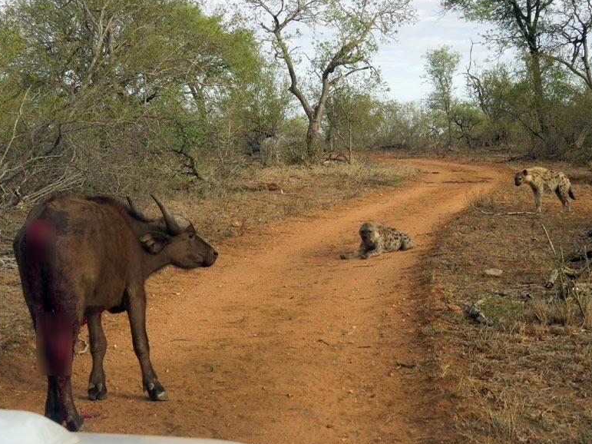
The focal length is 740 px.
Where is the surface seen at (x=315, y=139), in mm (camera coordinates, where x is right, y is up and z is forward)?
(737, 3168, 28370)

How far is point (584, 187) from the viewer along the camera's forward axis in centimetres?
1895

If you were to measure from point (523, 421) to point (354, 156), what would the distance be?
91.7ft

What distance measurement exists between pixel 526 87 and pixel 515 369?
26409 millimetres

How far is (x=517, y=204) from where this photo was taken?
15.9 meters

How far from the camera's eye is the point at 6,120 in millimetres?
11033

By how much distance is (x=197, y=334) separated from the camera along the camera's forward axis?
24.5 ft

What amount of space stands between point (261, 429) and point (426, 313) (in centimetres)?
321

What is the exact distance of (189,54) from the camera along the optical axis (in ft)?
49.5

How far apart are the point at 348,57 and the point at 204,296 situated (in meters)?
21.9

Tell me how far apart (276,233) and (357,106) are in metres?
18.6

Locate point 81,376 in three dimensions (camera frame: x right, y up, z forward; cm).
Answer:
(-182, -131, 629)

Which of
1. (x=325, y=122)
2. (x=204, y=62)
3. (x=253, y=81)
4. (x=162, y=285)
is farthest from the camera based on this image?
(x=325, y=122)

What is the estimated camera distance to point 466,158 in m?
36.0

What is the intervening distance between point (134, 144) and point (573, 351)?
347 inches

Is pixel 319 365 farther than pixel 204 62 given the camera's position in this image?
No

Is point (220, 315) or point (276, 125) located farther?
point (276, 125)

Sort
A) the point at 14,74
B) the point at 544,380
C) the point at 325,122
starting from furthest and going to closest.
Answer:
the point at 325,122
the point at 14,74
the point at 544,380

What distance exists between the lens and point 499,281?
8.67 meters

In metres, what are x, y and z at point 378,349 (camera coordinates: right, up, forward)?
(0.75, -1.16, 6.73)

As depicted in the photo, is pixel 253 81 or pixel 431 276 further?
pixel 253 81

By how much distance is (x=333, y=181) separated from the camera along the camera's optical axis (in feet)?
73.1

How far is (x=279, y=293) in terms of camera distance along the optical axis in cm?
921
